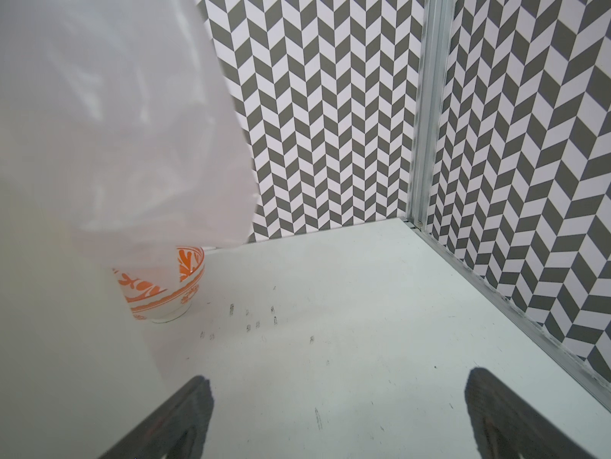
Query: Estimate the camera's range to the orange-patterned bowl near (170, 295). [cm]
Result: 29.2 centimetres
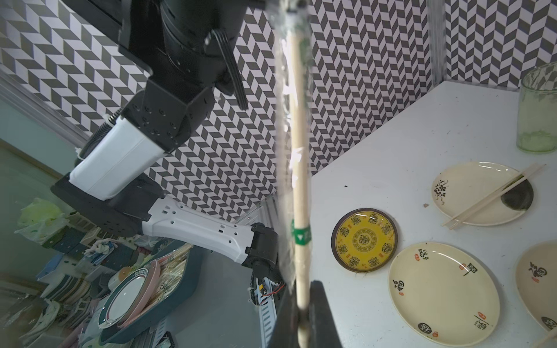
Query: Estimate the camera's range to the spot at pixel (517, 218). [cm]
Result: 34.5 centimetres
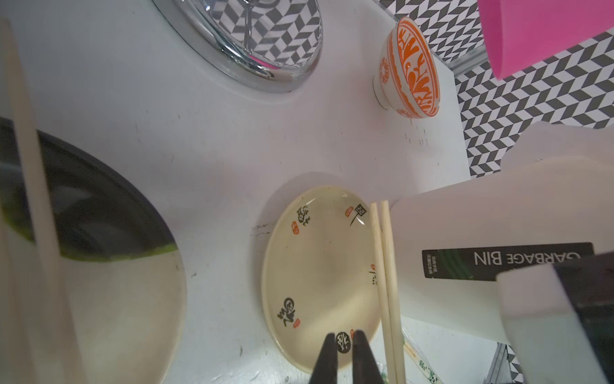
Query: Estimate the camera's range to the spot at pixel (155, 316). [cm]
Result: 13.2 centimetres
